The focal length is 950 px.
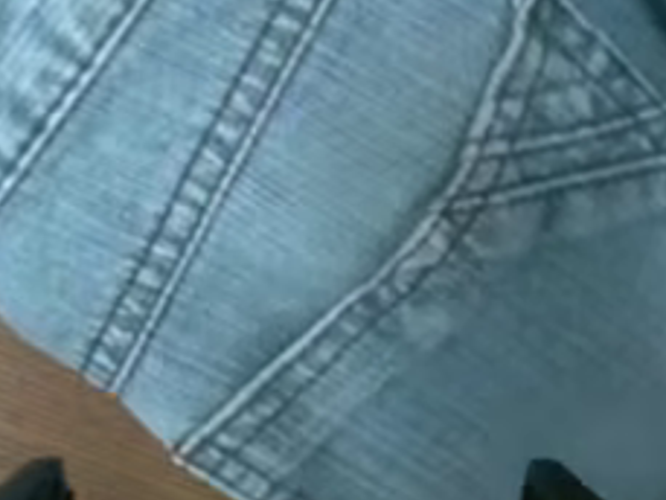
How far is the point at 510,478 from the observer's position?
218 mm

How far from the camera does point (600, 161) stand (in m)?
0.205

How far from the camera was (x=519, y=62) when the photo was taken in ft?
0.630

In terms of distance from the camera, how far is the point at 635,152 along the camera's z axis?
0.683 feet

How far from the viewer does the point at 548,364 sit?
215 mm

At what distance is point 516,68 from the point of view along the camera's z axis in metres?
0.192
